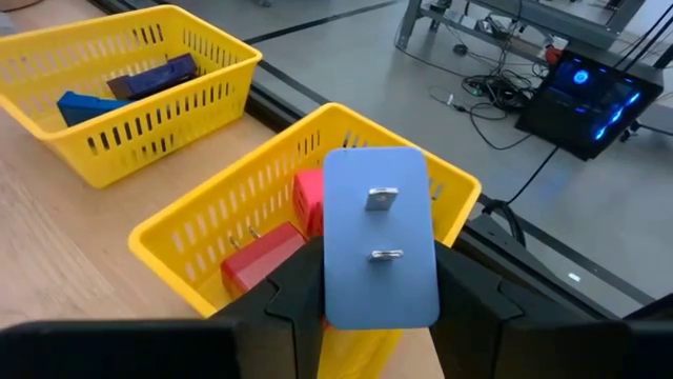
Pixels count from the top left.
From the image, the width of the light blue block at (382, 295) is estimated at 1 inch.
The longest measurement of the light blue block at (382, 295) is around 2 inches.
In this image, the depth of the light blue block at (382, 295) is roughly 3 inches.
